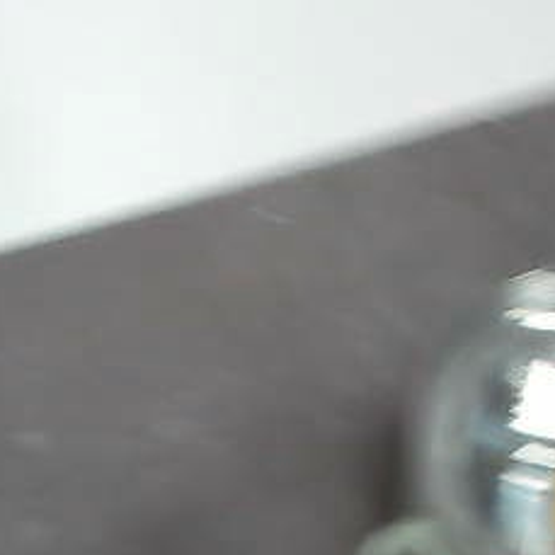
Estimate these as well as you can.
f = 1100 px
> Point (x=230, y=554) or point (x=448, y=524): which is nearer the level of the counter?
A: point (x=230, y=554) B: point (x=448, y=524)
A
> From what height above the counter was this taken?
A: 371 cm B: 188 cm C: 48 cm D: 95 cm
C
